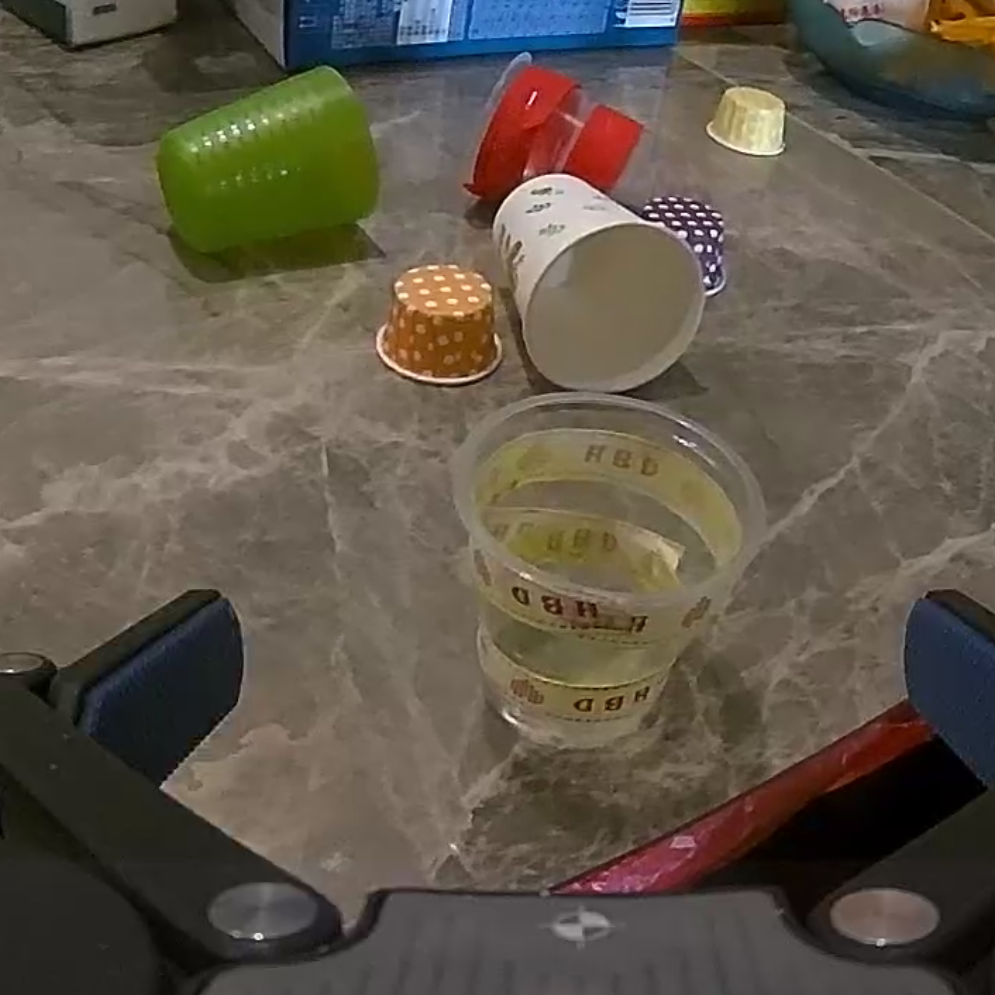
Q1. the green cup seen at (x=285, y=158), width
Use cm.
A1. 6.3

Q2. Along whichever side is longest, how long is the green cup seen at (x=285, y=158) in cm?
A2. 9.2

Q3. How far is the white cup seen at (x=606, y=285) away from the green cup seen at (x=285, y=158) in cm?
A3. 15.2

